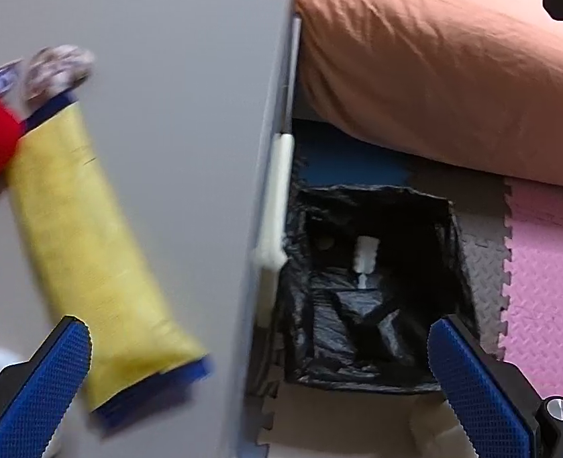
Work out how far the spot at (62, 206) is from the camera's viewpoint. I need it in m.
Around 0.152 m.
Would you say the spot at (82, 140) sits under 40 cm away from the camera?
Yes.
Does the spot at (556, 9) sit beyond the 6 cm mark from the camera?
Yes.
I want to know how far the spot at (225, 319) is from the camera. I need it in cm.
Around 15.4 cm.
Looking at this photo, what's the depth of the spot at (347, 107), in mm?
Around 854 mm.
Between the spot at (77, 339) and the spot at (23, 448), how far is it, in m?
Around 0.038 m.
